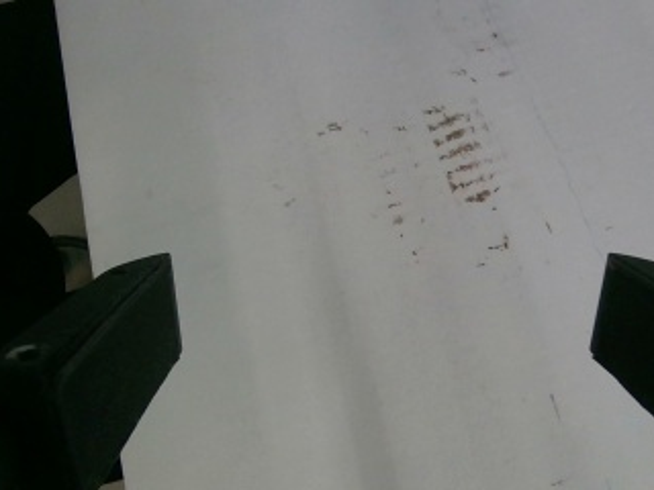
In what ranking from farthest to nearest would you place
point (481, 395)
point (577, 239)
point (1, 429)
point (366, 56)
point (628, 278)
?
1. point (366, 56)
2. point (577, 239)
3. point (481, 395)
4. point (628, 278)
5. point (1, 429)

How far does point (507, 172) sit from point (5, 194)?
48.1 centimetres

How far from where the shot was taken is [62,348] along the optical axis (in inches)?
2.44

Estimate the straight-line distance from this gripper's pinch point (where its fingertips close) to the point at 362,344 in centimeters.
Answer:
15.2

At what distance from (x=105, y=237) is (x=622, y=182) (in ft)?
1.078

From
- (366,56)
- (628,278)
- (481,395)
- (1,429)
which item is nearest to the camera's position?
(1,429)

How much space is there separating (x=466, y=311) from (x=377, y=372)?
0.211ft

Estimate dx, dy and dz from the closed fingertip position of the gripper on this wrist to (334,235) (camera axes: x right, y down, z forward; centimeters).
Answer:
(-0.9, -1.2, 16.0)

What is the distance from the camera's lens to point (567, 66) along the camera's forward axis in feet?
0.997

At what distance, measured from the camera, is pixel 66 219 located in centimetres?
80.2

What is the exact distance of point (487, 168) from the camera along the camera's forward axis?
283 millimetres

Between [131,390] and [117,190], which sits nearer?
[131,390]

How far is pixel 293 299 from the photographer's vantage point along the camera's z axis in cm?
26.2

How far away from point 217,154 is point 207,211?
3.9 cm

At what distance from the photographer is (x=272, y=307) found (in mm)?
261

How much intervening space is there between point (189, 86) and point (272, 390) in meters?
0.202

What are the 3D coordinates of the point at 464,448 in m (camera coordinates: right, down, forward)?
(0.076, 0.112, 0.241)

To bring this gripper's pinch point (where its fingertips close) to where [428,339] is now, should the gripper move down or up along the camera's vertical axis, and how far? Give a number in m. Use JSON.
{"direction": "down", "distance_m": 0.049}

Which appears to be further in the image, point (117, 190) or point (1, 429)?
point (117, 190)

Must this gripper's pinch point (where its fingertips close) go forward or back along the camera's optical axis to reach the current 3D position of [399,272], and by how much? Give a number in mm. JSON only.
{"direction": "forward", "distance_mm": 154}

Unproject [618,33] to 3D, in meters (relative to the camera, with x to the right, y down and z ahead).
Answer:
(0.211, -0.154, 0.311)

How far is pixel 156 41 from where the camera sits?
306mm

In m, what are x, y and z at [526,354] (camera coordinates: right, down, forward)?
(0.116, 0.064, 0.254)

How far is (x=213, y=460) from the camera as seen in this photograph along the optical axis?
0.240m

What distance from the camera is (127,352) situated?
75 millimetres

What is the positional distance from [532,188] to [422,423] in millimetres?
161

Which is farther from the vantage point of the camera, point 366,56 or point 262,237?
point 366,56
